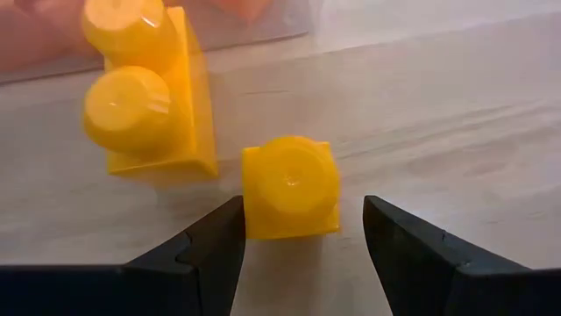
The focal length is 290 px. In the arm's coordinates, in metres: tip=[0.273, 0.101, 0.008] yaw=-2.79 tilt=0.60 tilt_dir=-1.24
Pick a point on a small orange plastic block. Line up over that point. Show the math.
Small orange plastic block: at (289, 169)
Spot straight below the gripper: (308, 209)
Offset right in the image ≈ -0.008 m
Offset up in the image ≈ 0.009 m
Image right, in the arm's axes = (cos(yaw), sin(yaw)) = (cos(-2.79), sin(-2.79)) = (-0.939, -0.344)
Image up, in the arm's axes = (-sin(yaw), cos(yaw)) = (0.344, -0.939)
Move = offset right * image right + offset up * image up = -0.008 * (-0.939, -0.344) + 0.009 * (0.344, -0.939) = (0.011, -0.006) m
Goal = tip + move = (0.273, 0.101) + (0.011, -0.006) = (0.284, 0.095) m
Length of the move = sqrt(0.011^2 + (-0.006)^2) = 0.013 m
Lined up already (within 0.02 m)? 0.013 < 0.02, so yes
